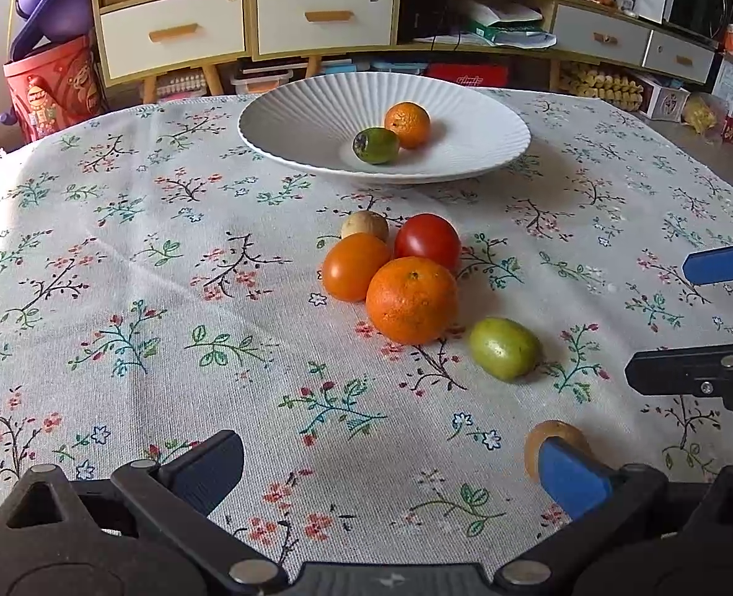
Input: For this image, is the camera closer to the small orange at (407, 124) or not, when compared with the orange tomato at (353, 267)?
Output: no
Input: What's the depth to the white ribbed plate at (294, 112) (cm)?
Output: around 34.2 centimetres
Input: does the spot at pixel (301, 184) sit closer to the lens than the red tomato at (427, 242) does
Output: no
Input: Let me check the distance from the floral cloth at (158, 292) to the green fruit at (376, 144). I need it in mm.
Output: around 177 millimetres
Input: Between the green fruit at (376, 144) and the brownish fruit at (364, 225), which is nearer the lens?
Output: the brownish fruit
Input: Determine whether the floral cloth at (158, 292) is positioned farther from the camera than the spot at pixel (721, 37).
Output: no
